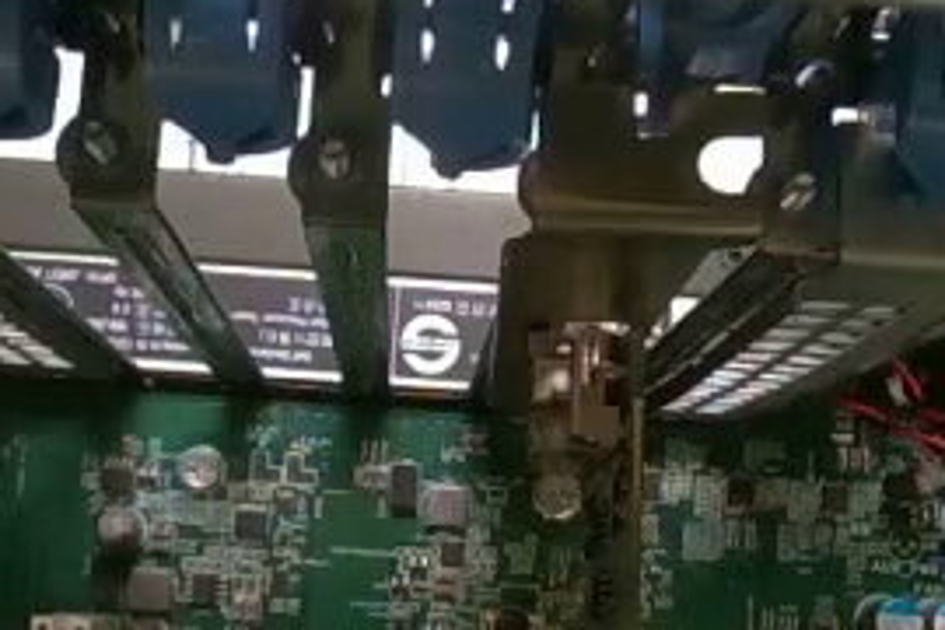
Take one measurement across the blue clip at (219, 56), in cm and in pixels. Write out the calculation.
True size ~ 1.1 cm
Edge pixels: (151, 59), (290, 54)
Size in pixels = sqrt((290 - 151)**2 + (59 - 54)**2) = 139 px
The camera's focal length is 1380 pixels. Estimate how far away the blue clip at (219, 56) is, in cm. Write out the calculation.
Distance = focal length * true size / size in pixels = 1380 * 1.1 / 139 = 10.9 cm
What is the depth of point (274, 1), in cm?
10.7
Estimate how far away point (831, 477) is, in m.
0.232
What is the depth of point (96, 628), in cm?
21.4
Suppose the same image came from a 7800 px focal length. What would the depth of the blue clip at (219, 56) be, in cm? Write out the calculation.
Distance = focal length * true size / size in pixels = 7800 * 1.1 / 139 = 61.7 cm
